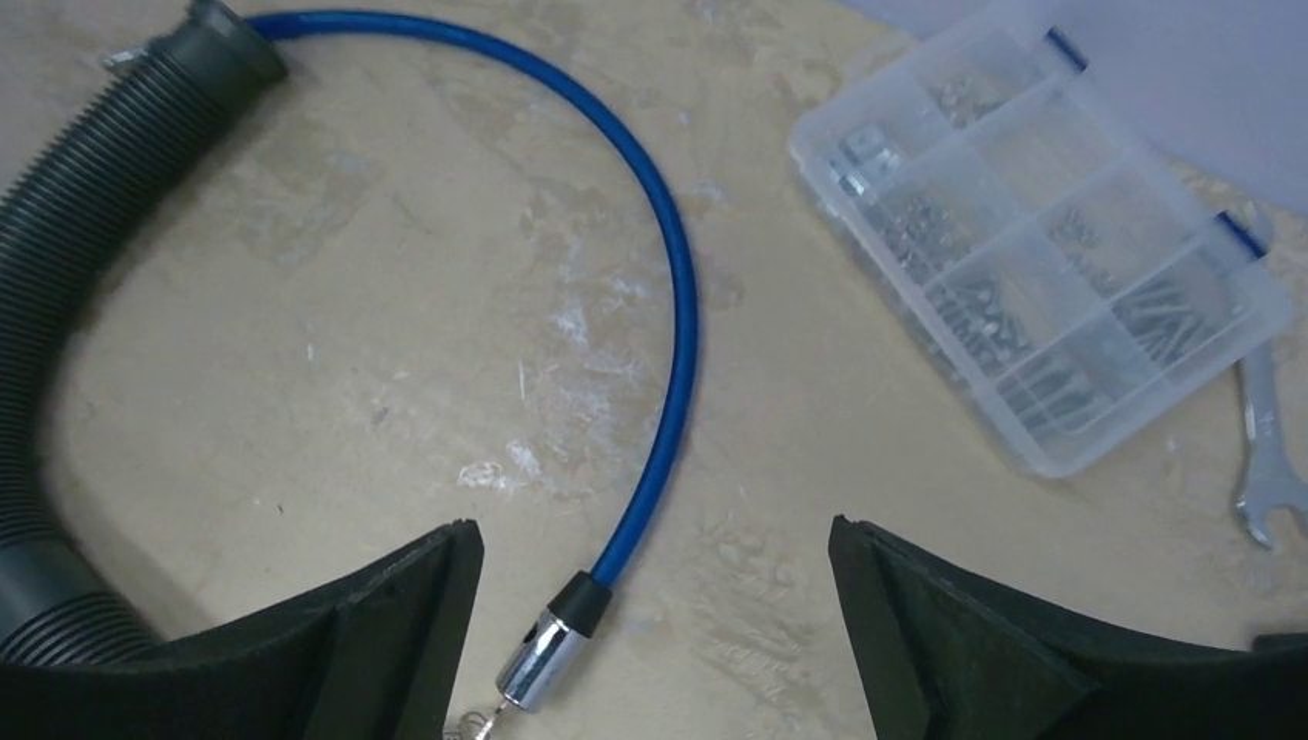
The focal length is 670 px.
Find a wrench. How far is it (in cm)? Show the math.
Location: (1273, 489)
Opposite edges: (1272, 352), (1272, 546)
Size in pixels = 546 - 352 = 194 px
True size: about 9.4 cm
Depth = focal length * true size / size in pixels = 670 * 9.4 / 194 = 32.5 cm
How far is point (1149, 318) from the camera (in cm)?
29.6
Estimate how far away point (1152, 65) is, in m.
0.319
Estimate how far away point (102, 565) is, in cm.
32.9
